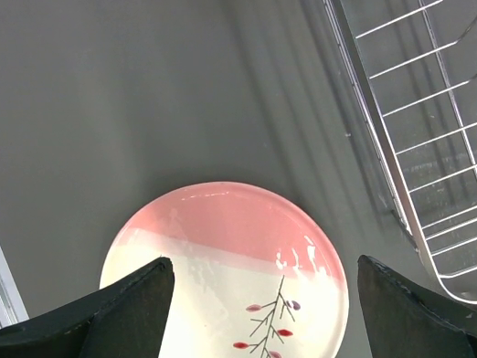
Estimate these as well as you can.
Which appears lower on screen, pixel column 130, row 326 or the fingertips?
pixel column 130, row 326

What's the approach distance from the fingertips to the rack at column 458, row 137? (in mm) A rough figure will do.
154 mm

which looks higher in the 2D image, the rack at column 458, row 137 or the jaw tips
the rack at column 458, row 137

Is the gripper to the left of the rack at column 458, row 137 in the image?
yes

